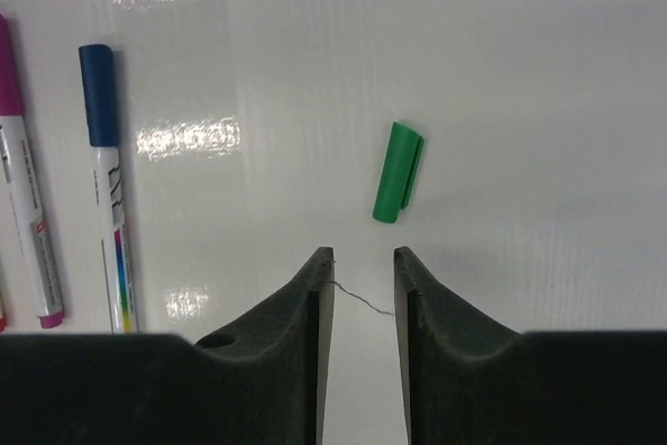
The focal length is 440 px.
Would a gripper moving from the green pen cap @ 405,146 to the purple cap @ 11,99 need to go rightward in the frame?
no
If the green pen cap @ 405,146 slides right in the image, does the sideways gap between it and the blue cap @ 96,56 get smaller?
no
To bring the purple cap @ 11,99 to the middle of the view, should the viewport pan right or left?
left
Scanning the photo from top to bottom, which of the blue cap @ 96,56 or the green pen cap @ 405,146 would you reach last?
the green pen cap
